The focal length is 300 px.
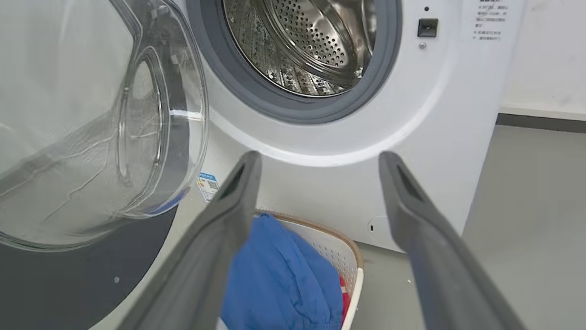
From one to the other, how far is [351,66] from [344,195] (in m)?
0.427

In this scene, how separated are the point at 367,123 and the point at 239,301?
1.196 ft

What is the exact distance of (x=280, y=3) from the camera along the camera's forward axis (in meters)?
0.793

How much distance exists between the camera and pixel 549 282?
22.23 inches

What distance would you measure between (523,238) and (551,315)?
0.172m

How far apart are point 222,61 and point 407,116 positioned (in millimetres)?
333

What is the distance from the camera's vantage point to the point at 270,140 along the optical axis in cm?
59.0

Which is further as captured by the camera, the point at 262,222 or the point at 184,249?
the point at 262,222

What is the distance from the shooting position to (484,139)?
0.393 meters

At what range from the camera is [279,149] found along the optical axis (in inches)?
23.31

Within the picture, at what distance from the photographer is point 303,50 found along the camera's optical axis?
0.851 m

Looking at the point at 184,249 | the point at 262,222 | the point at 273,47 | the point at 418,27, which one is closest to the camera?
the point at 184,249

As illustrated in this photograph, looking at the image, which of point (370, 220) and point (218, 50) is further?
point (370, 220)

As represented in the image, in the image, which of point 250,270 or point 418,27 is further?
point 250,270

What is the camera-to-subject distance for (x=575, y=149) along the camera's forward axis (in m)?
0.818

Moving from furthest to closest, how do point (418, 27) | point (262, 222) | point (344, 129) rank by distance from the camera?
1. point (262, 222)
2. point (344, 129)
3. point (418, 27)

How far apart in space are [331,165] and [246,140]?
182 mm

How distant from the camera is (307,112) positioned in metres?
0.516

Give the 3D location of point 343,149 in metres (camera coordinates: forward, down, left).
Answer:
(0.529, -0.027, -0.089)

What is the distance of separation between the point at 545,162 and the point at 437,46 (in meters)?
0.716

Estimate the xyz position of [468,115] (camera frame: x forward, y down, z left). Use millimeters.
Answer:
(381, -66, -234)

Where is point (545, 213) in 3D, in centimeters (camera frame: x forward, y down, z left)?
(68.3, 12.0, -61.1)

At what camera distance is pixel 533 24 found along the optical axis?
2.410ft
